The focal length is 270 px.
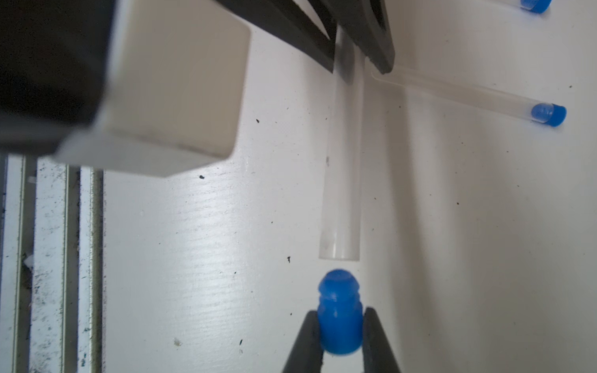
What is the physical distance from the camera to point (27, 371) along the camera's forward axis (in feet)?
0.691

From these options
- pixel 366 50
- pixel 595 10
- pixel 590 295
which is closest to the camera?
pixel 366 50

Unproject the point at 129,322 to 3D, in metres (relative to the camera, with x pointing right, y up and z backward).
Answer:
(-0.117, -0.089, -0.210)

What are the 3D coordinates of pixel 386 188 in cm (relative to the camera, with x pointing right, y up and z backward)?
(7.2, -0.1, -20.5)

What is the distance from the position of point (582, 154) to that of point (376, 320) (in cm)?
25.5

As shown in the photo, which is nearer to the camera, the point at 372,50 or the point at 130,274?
the point at 372,50

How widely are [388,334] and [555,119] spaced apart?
22.0 centimetres

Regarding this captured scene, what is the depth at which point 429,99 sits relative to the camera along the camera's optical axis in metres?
0.211

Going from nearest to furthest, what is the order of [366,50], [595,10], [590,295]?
[366,50] < [590,295] < [595,10]

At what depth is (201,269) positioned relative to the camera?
0.210 m

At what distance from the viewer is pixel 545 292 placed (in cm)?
18.8

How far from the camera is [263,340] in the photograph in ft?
0.659

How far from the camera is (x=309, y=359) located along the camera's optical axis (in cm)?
7.4

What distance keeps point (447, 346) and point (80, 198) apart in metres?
0.295

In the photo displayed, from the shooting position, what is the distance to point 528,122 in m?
0.203

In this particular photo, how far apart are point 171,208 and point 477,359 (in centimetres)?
25.4

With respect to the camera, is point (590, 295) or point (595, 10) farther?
point (595, 10)

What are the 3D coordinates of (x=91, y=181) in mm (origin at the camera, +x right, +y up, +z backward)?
(-153, 4, -223)

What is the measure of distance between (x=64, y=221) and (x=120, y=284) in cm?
6.0

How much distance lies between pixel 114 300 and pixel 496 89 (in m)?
0.340

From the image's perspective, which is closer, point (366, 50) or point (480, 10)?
point (366, 50)

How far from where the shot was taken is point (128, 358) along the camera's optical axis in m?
0.208

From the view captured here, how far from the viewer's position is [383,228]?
0.663 ft
